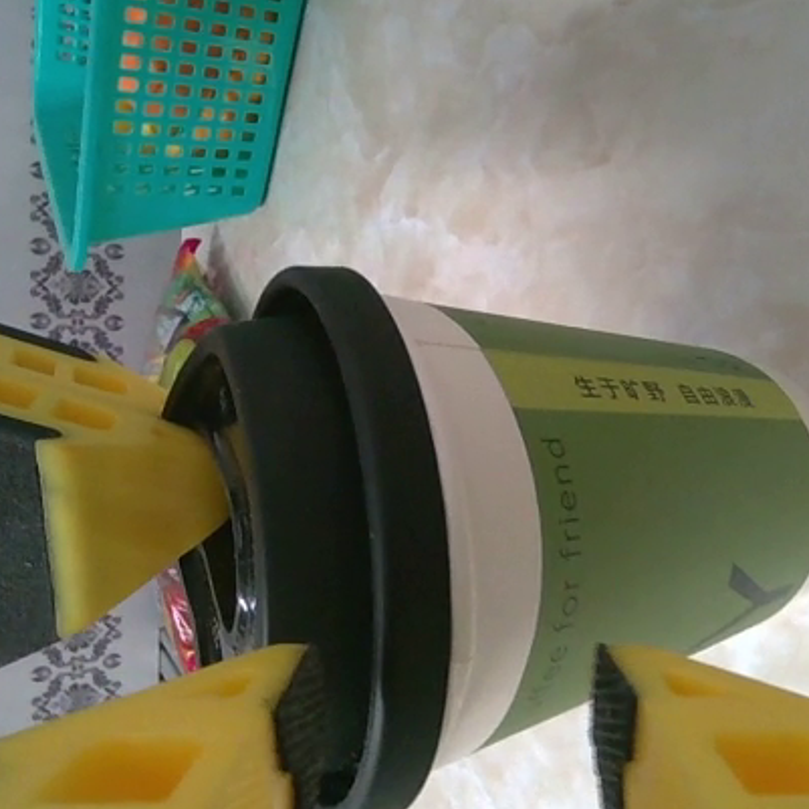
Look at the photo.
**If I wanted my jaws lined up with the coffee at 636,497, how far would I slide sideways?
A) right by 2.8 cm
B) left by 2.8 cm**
A

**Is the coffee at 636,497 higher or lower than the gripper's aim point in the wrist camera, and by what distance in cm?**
Up by 0.3 cm.

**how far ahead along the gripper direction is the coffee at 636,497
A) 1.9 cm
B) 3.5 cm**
B

